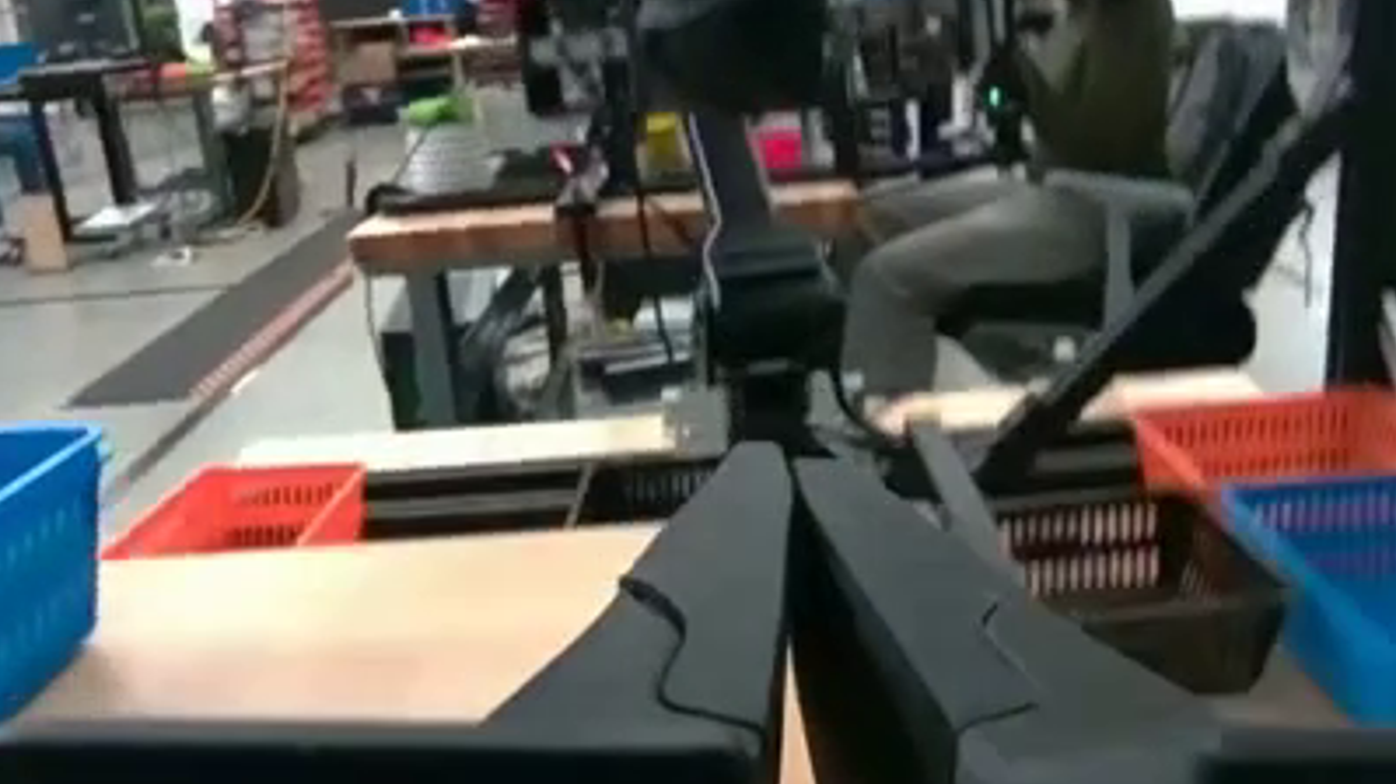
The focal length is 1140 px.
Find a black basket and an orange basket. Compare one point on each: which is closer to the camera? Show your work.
Black basket: at (1128, 558), depth ≈ 58.8 cm
Orange basket: at (1355, 432), depth ≈ 65.0 cm
Compare the depths: 58.8 < 65.0
Closer to the camera: black basket
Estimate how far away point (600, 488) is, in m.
0.722
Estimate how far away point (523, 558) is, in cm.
37.1
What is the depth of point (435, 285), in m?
1.829
